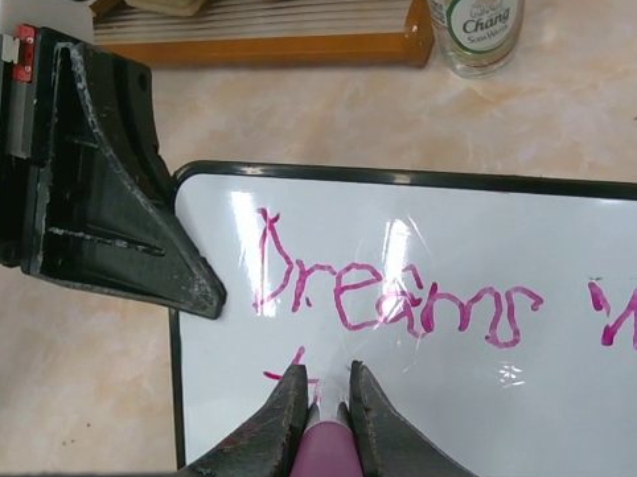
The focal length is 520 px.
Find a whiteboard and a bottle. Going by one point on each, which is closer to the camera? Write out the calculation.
Whiteboard: pixel (562, 337), depth ≈ 18.4 cm
Bottle: pixel (476, 17), depth ≈ 34.0 cm
Depths: 18.4 < 34.0
Answer: whiteboard
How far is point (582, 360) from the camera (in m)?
0.184
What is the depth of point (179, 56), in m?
0.487
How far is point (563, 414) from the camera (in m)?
0.190
